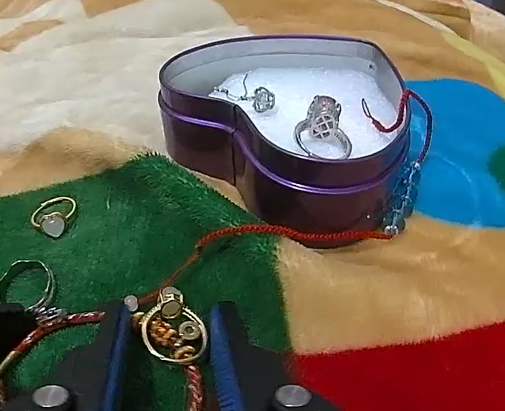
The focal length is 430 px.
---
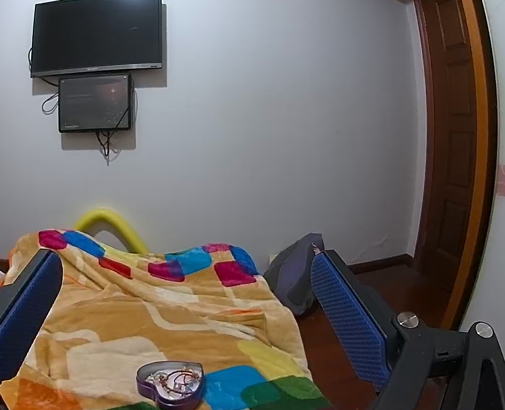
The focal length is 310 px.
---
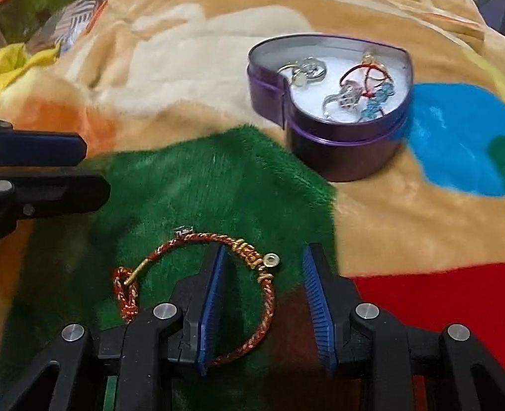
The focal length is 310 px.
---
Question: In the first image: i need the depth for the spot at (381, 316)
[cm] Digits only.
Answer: 11.4

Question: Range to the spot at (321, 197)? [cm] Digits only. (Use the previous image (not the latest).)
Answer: 186.6

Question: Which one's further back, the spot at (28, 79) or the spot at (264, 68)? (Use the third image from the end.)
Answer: spot at (28, 79)

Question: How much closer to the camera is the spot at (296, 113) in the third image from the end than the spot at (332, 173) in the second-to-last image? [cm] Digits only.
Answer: 168.7

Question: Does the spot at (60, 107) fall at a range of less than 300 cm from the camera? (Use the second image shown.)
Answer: yes

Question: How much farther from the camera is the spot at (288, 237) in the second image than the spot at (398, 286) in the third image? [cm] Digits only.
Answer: 176.3

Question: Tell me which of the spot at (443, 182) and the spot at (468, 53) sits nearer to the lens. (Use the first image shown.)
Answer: spot at (443, 182)

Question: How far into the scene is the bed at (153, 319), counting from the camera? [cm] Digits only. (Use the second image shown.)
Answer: 56.8

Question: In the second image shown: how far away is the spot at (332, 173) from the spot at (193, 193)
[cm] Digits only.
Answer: 83.5

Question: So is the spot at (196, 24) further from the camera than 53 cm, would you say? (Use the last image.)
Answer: no

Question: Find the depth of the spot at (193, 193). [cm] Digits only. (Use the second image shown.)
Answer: 165.9

